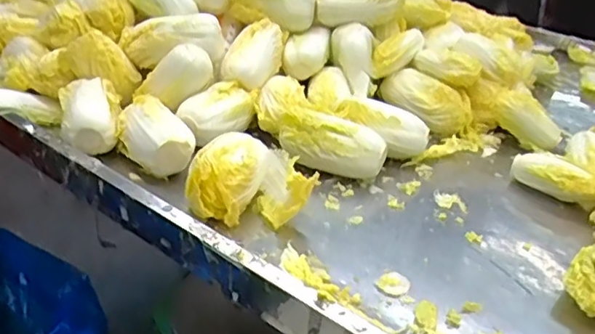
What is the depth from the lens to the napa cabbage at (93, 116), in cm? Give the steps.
Edges: (93, 78), (93, 155)
True span across the line of sight ~ 10.1 cm
Span in the image = 155 - 78 = 77 px
Focal length ~ 580 px
Depth = focal length * true span / span in the image = 580 * 10.1 / 77 = 76.1 cm
